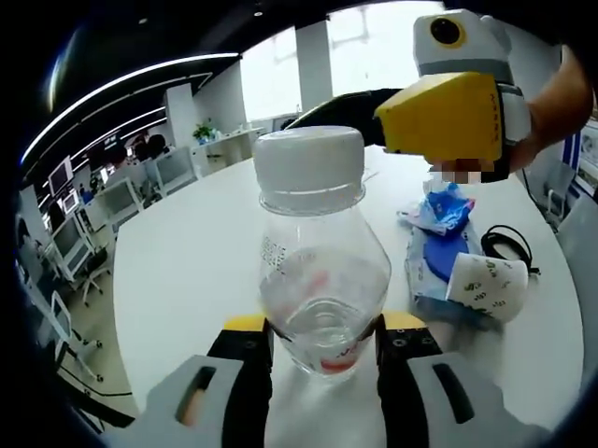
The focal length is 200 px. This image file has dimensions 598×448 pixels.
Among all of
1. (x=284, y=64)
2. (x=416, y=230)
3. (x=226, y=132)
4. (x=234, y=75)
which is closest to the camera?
(x=416, y=230)

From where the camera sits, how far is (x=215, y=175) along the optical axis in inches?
27.91

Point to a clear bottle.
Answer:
[320,271]

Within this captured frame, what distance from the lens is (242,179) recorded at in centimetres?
59.9

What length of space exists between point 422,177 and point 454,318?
44.1cm

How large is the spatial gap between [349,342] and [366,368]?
10.1 centimetres

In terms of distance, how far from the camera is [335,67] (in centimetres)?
217.6

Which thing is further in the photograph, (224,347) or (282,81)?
(282,81)

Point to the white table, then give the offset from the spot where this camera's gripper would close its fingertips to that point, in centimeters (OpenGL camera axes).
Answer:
(169, 271), offset (-25.2, -1.9, -14.0)

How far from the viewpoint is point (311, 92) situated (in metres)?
2.618

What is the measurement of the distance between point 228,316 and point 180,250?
0.668 ft

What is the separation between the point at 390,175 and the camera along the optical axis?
511 millimetres

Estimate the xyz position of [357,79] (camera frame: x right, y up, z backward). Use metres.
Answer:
(0.555, 2.118, -2.143)

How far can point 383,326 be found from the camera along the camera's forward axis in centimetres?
8.7

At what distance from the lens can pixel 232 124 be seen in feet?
13.523

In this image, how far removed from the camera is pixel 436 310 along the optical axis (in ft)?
0.564

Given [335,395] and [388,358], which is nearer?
[388,358]

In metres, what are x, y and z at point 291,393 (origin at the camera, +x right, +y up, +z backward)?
(-0.022, -0.141, -0.128)

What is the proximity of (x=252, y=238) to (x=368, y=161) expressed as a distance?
0.501m
